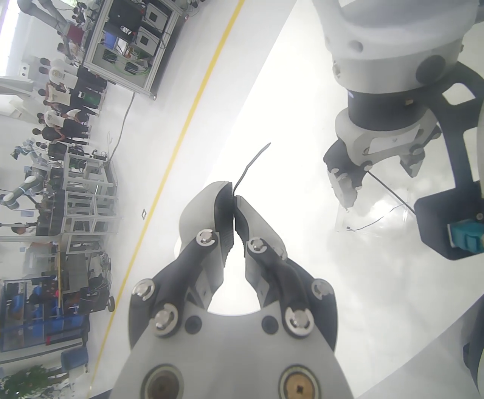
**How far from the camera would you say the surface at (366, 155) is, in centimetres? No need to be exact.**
17 centimetres

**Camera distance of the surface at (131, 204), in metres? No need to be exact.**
2.91 metres

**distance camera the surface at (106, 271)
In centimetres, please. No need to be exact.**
340 centimetres

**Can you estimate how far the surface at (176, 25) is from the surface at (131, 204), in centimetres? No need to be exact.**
275 centimetres

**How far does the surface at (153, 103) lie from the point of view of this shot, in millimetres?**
2761 millimetres

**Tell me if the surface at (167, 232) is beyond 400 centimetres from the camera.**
no

